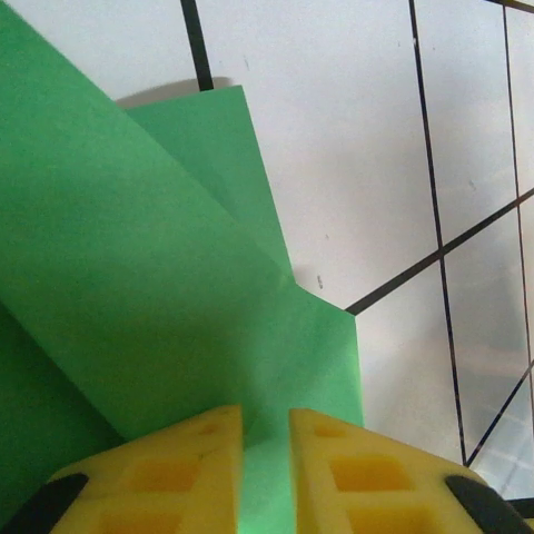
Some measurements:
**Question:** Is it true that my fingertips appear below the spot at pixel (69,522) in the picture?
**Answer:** no

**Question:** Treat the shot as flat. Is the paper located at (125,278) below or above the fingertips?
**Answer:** above

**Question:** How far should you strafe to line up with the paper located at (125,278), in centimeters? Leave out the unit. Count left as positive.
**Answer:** 2.4

